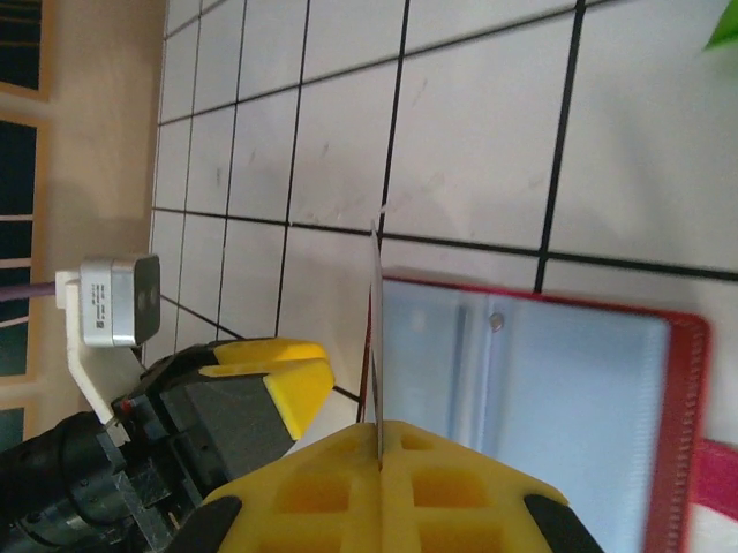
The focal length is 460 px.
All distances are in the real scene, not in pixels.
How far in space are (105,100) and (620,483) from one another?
2.215ft

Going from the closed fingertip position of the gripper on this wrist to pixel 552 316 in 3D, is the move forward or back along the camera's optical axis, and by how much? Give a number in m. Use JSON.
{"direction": "forward", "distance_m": 0.085}

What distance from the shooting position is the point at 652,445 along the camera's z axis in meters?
0.153

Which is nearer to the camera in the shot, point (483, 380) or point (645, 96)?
point (645, 96)

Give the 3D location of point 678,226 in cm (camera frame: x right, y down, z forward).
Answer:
(10.7, -1.9, 15.5)

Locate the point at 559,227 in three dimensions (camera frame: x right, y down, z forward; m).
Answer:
(0.078, -0.022, 0.186)

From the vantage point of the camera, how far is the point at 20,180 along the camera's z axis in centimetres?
54.1

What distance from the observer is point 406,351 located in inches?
8.96

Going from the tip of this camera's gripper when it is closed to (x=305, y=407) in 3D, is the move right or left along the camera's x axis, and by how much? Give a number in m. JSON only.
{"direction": "left", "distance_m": 0.033}

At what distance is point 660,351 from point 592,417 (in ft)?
0.111

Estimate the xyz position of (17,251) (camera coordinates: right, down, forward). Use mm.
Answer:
(-428, -36, 550)

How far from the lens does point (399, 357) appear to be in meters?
0.231

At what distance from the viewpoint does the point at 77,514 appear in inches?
8.23

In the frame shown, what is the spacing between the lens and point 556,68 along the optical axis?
187 mm

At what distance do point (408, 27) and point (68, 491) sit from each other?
288mm

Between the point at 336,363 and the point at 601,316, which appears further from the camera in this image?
the point at 336,363

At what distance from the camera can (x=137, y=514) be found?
0.190 metres

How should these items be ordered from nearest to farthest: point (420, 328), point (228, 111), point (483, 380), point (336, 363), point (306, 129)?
point (483, 380)
point (420, 328)
point (336, 363)
point (306, 129)
point (228, 111)

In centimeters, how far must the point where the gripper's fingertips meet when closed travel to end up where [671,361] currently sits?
11.5

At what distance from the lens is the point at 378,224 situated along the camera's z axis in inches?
10.41

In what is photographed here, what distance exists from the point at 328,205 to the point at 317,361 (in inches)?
4.41

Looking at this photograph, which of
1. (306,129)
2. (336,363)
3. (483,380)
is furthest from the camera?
(306,129)

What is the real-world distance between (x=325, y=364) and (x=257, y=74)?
261mm

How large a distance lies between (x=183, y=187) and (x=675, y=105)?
0.449 m

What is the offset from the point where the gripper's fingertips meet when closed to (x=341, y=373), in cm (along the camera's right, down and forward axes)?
(-1.9, 2.4, 19.5)

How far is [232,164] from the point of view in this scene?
0.401m

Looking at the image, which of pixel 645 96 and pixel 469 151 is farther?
pixel 469 151
